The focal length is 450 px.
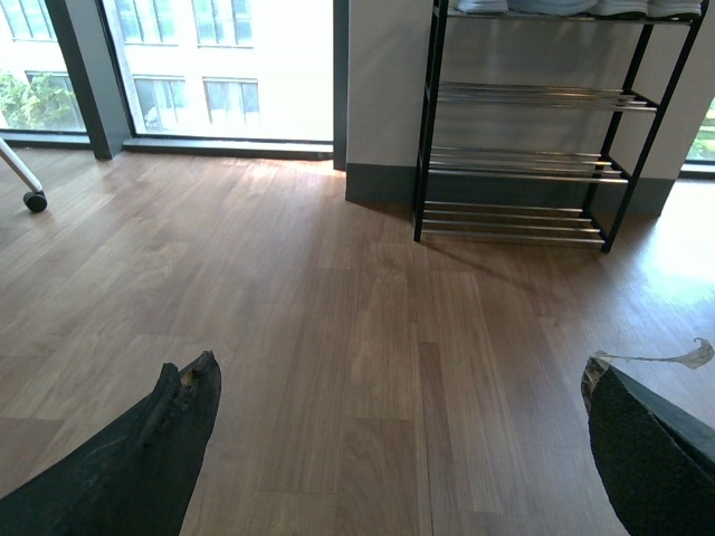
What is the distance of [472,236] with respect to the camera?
118.5cm

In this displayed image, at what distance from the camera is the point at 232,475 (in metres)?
0.613

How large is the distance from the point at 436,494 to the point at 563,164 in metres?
0.987

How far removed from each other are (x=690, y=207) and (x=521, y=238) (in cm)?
64.8

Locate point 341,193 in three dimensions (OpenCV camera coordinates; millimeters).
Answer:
(-49, -254, 1408)

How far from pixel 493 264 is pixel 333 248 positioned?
0.389 metres

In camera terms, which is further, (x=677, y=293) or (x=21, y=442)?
(x=677, y=293)

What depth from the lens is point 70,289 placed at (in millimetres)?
953

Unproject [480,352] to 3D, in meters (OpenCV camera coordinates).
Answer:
(0.225, 0.142, 0.809)

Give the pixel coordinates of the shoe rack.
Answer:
[525,134]

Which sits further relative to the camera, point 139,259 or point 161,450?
point 139,259

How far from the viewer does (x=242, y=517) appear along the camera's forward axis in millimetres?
565

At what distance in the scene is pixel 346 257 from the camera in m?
1.077

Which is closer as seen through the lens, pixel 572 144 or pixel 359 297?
pixel 359 297

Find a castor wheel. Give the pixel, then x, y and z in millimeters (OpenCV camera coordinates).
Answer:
(36, 201), at (-929, -211, 1280)

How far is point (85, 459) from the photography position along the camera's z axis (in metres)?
0.067

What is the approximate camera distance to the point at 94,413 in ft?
2.250

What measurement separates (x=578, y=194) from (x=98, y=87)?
1.631m

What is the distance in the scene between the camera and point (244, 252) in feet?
3.582
